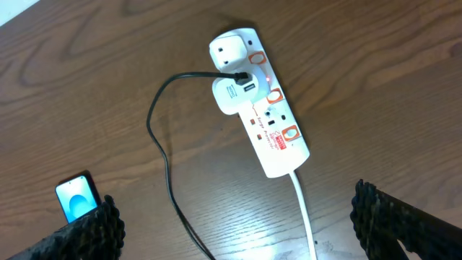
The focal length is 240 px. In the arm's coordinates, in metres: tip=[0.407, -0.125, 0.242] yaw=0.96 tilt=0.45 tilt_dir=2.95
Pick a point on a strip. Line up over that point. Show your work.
Strip: pixel (278, 137)
Where the gripper would land: (262, 151)
Offset right in the picture ≈ 0.022 m
Offset up in the picture ≈ 0.019 m
Picture right, in the arm's axes = (cos(yaw), sin(yaw)) = (cos(0.96), sin(0.96)) = (0.574, 0.819)
Picture up, in the arm's axes = (-sin(yaw), cos(yaw)) = (-0.819, 0.574)
Move = offset right × picture right + offset up × picture up = 0.022 × (0.574, 0.819) + 0.019 × (-0.819, 0.574) = (-0.003, 0.029) m
New position = tip + move = (0.407, -0.125) + (-0.003, 0.029) = (0.404, -0.096) m
Length of the move = √((-0.003)² + 0.029²) = 0.029 m
Lined up to begin with (within 0.02 m)? 0.029 ≥ 0.02, so no
